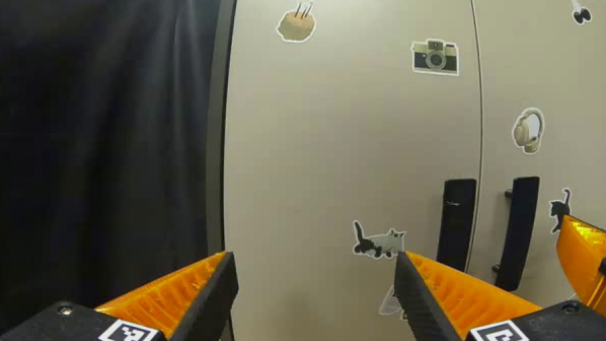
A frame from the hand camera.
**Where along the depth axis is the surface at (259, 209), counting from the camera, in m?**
0.29

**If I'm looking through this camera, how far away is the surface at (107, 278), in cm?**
65

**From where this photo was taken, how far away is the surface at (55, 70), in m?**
0.49

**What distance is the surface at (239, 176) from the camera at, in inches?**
11

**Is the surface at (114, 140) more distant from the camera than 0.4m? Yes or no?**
Yes

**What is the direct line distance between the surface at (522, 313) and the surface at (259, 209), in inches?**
9

